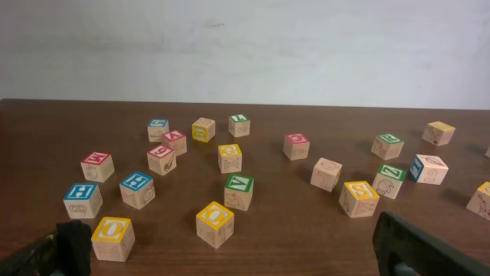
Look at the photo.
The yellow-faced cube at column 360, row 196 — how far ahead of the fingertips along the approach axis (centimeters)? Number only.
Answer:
18.7
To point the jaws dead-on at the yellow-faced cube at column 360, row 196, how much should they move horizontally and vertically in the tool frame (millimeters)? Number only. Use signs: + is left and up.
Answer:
-163, -133
